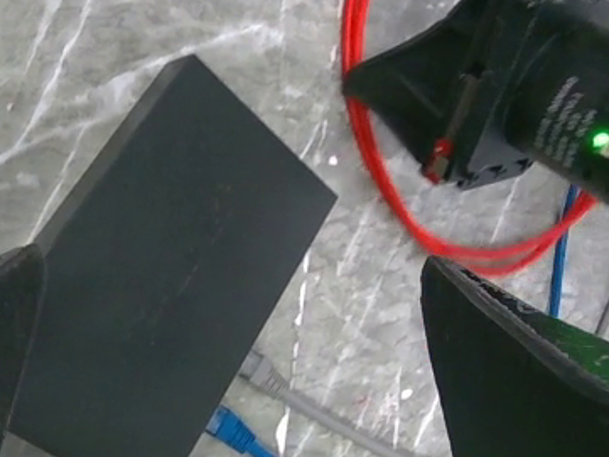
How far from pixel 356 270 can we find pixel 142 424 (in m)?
0.15

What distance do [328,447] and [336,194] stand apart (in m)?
0.14

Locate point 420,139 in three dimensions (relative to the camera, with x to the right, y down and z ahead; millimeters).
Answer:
(53, -41, 307)

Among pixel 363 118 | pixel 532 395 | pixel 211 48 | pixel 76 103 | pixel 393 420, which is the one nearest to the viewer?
pixel 532 395

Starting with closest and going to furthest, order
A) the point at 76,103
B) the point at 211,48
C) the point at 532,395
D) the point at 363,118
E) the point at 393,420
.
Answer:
the point at 532,395 < the point at 76,103 < the point at 211,48 < the point at 363,118 < the point at 393,420

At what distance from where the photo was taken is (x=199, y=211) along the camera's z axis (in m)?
0.27

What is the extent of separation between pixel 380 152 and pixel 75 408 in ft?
0.69

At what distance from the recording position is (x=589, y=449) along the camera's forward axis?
7.8cm

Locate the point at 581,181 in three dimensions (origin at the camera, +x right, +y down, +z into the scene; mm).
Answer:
(100, -17, 246)

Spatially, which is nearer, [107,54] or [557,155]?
[557,155]

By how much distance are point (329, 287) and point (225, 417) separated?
0.296 feet

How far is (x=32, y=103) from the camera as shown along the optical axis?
9.90 inches

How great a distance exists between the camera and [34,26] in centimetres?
25.0

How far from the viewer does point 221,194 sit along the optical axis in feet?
0.91

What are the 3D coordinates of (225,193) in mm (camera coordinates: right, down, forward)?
(-34, -15, 279)

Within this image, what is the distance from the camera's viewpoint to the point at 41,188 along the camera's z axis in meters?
0.26

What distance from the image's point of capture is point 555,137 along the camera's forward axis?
0.24 metres

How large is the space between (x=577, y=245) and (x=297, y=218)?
0.916 ft

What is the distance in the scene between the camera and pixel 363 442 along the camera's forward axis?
1.195ft

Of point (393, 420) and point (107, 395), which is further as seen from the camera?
point (393, 420)

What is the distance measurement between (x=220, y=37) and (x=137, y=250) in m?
0.11

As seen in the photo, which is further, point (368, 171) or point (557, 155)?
point (368, 171)

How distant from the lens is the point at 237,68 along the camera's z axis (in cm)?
31.0
